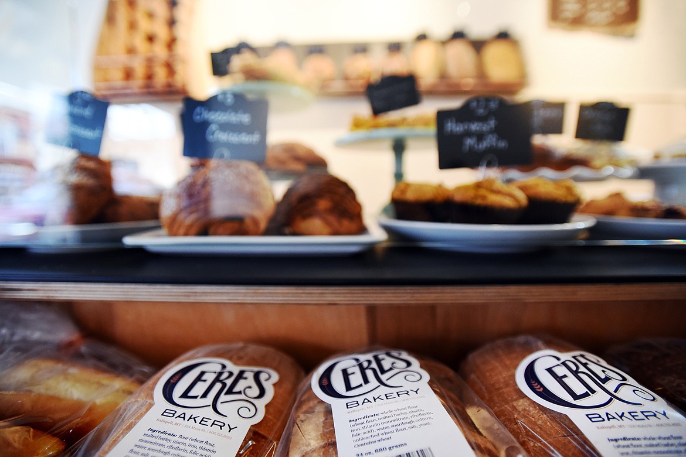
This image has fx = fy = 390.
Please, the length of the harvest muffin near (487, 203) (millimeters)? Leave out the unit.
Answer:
76
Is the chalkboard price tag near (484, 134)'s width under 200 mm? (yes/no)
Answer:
Yes
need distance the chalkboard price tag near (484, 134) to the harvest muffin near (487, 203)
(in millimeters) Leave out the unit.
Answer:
71
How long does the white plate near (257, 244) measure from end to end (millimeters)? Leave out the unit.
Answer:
233
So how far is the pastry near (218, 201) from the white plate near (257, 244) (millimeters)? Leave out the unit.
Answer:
60
